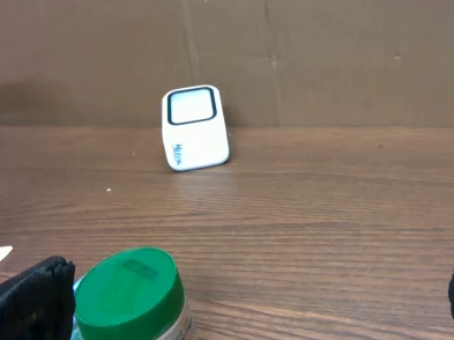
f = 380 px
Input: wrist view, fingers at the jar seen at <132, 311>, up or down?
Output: Down
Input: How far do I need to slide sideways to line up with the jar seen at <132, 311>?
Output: Left: 8.2 centimeters
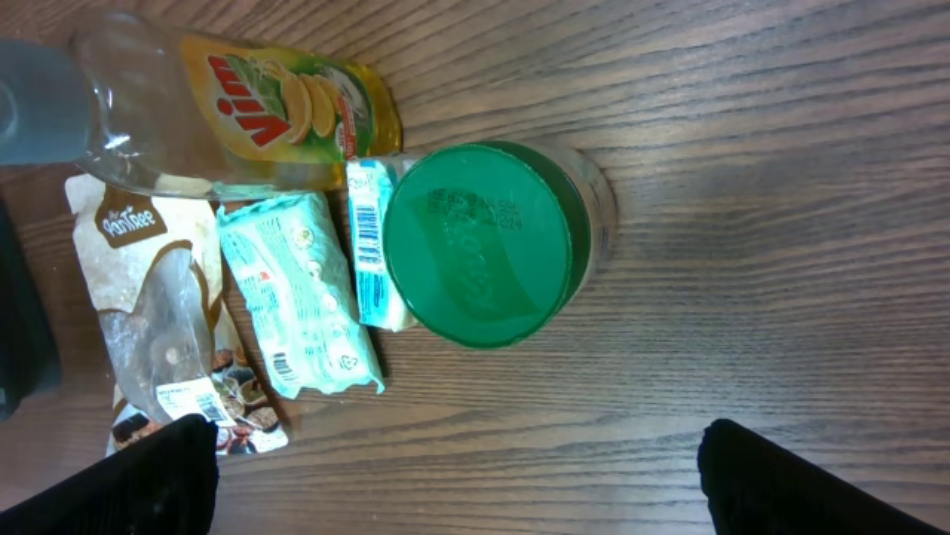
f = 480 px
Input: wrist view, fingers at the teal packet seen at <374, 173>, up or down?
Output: Up
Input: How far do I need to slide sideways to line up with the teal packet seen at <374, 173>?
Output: Left: 4.0 centimeters
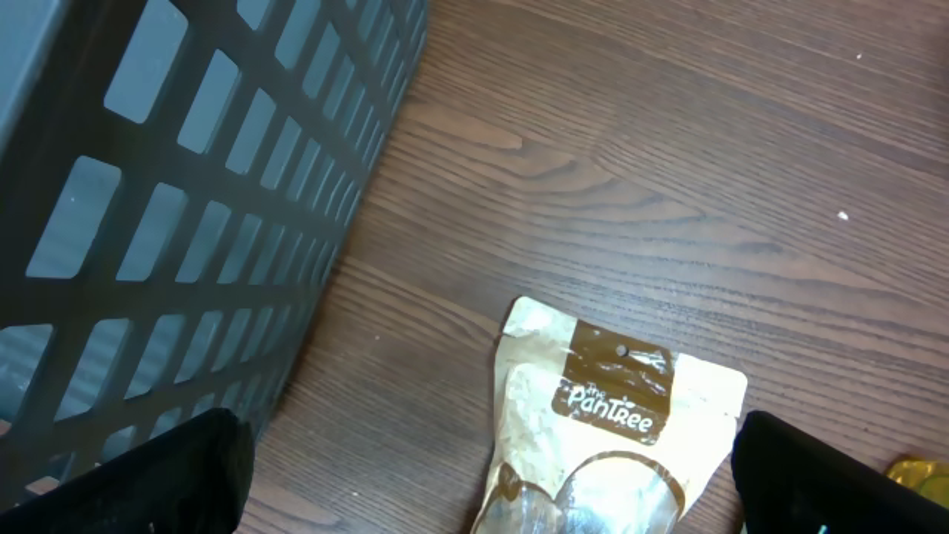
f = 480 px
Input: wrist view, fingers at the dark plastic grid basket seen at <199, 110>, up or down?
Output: Up
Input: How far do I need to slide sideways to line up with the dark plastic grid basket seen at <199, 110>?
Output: Left: 7.4 centimeters
